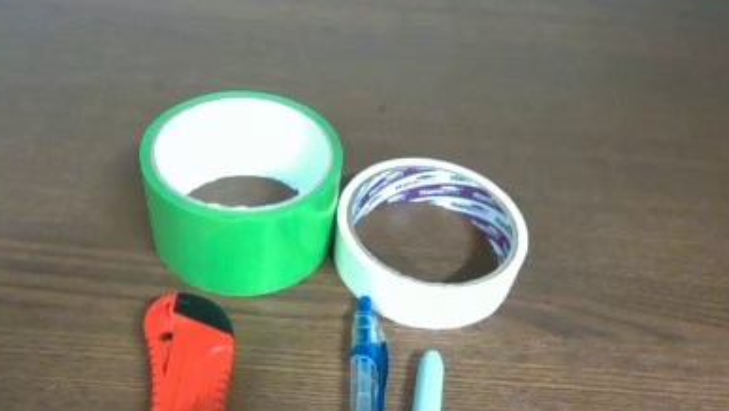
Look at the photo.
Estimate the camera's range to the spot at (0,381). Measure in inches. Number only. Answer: 9.1
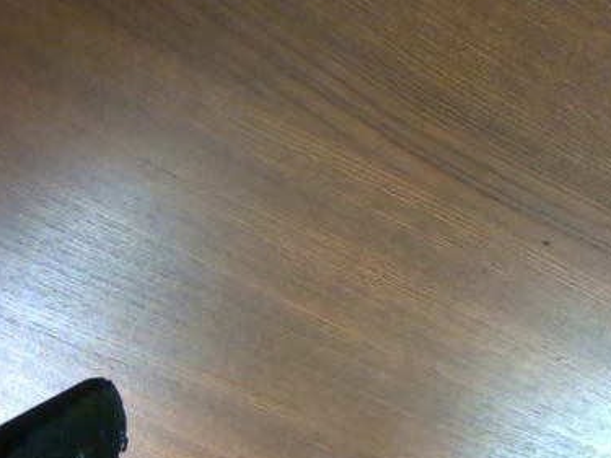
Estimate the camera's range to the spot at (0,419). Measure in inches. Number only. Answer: 15.5
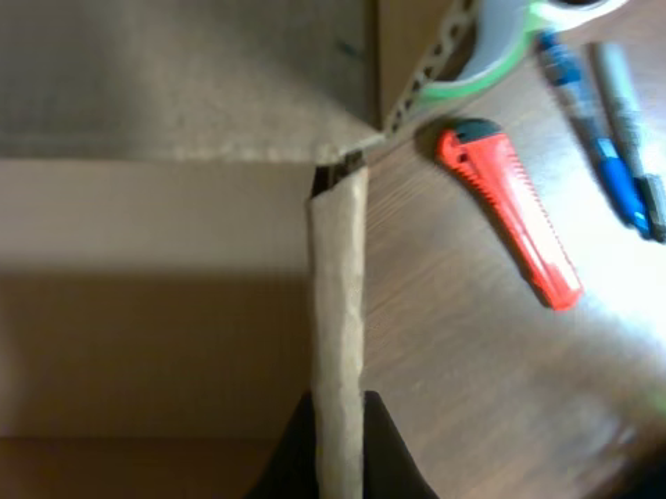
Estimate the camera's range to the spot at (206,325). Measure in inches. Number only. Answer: 6.2
